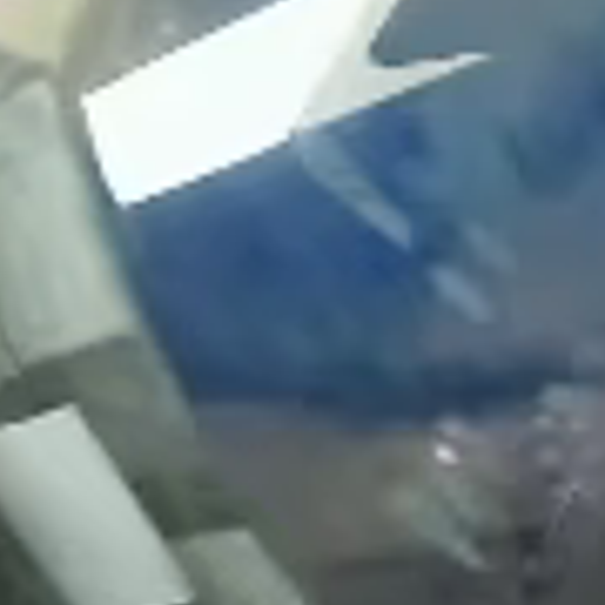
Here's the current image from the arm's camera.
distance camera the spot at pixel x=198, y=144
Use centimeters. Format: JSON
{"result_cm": 20.3}
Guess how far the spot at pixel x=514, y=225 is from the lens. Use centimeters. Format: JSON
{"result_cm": 19.3}
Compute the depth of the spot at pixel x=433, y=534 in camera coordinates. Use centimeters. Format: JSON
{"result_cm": 22.2}
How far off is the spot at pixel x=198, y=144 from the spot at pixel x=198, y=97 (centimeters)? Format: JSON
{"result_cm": 0.7}
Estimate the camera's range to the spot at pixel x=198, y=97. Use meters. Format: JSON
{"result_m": 0.199}
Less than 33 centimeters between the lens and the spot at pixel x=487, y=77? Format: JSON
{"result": true}
